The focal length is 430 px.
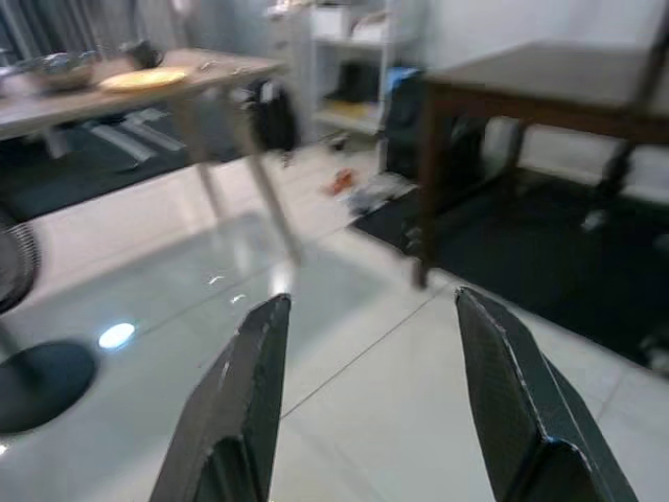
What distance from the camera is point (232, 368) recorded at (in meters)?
0.076

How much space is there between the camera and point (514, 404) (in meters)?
0.074

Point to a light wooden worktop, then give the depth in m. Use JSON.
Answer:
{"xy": [84, 103], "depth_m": 0.876}

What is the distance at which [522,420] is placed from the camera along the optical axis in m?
0.071

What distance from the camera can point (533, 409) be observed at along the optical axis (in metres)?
0.070

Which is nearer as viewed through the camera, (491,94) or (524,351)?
(524,351)

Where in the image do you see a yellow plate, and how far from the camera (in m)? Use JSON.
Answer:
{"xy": [144, 78], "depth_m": 0.980}

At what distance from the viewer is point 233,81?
3.407ft

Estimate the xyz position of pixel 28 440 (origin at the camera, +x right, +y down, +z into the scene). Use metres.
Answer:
(-0.707, 0.437, 0.957)

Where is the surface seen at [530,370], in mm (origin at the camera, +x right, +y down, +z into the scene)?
(33, 21, 74)

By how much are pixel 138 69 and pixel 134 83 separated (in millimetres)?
208

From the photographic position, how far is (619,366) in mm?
1044

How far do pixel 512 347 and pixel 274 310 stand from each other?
0.049 meters

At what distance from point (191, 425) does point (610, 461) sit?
0.065 metres

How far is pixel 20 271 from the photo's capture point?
3.090 ft

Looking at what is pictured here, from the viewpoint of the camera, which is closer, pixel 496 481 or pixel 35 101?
pixel 496 481

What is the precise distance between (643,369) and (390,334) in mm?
627

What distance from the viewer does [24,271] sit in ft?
3.108
